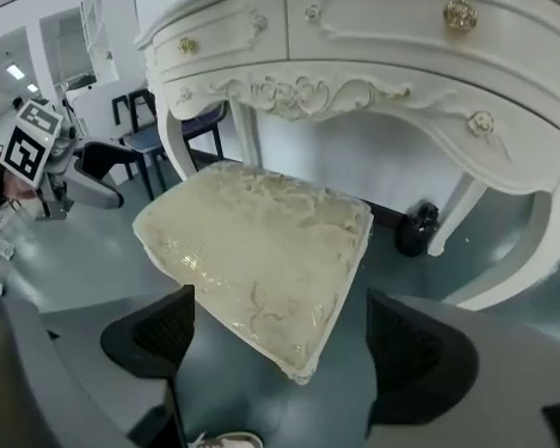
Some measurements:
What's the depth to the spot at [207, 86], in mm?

274 mm

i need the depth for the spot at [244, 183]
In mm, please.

294 mm

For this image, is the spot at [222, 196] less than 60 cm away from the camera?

yes

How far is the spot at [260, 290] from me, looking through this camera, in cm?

19 cm

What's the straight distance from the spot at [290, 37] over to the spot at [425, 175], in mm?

619 mm

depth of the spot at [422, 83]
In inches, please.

5 in

